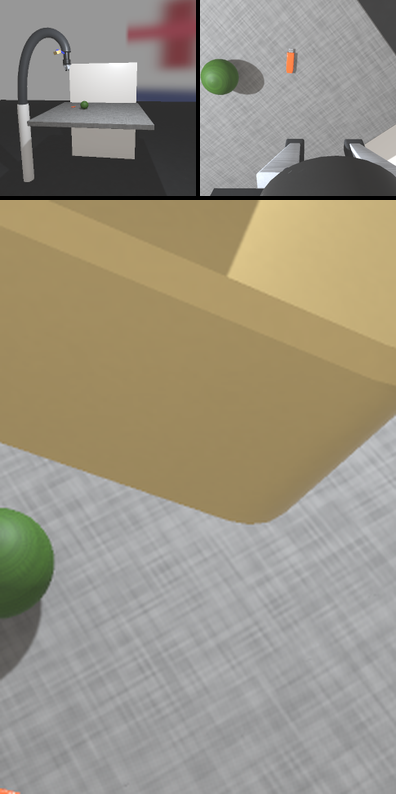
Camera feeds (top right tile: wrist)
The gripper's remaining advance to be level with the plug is 29 cm.
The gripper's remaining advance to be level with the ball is 24 cm.
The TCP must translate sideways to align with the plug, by 4 cm left.
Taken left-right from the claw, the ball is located 15 cm left.
